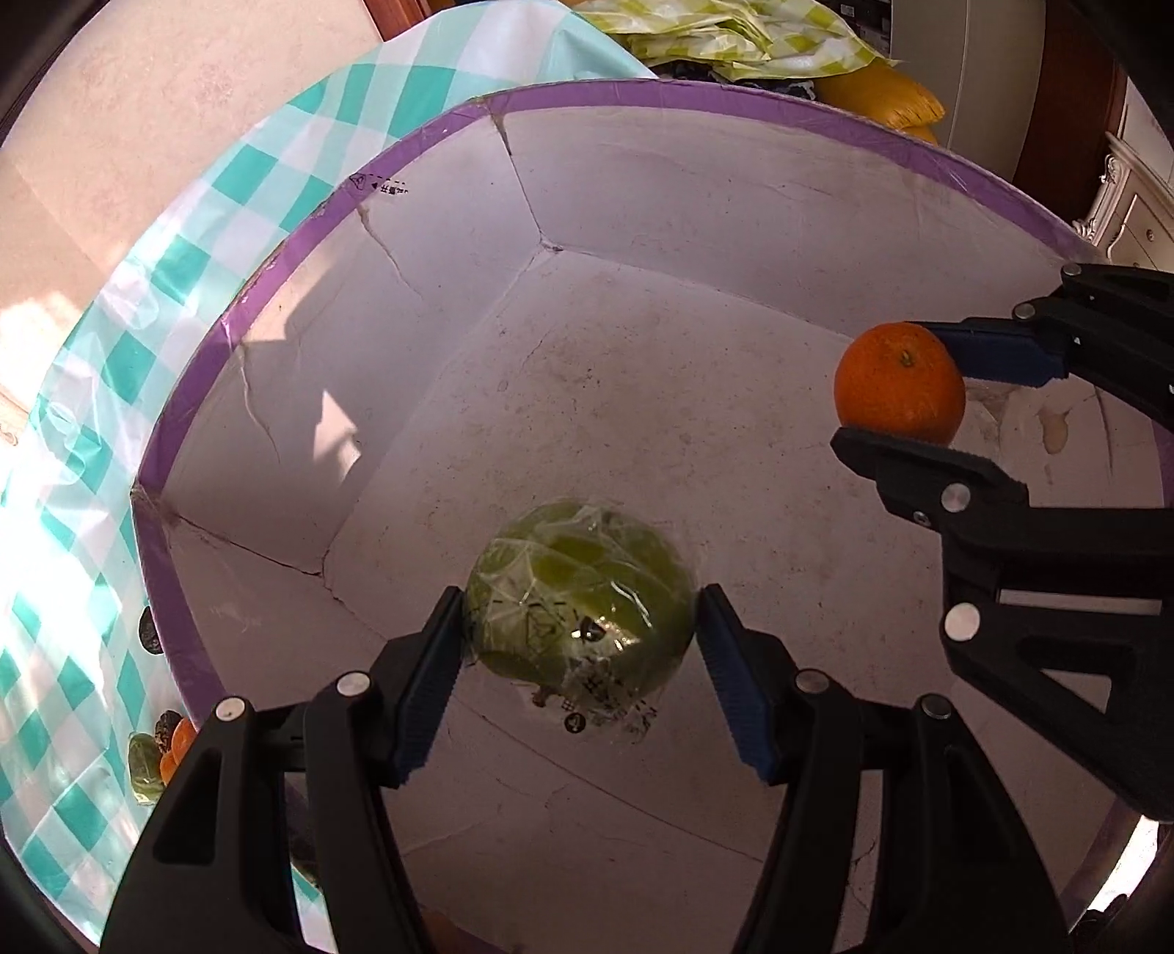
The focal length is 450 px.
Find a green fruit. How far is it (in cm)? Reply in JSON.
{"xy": [580, 595], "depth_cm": 9.1}
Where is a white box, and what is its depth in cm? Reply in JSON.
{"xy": [661, 243], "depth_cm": 21.5}
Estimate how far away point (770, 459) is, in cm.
18.2
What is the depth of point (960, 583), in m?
0.065
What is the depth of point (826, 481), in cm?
17.3
